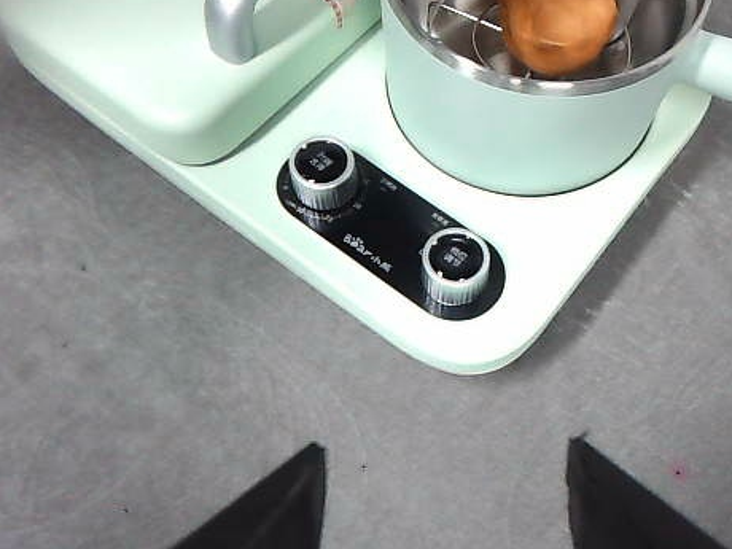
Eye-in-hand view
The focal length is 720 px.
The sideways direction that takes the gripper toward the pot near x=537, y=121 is right.
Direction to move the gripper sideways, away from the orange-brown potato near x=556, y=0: left.
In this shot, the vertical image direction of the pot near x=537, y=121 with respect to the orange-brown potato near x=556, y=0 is down.
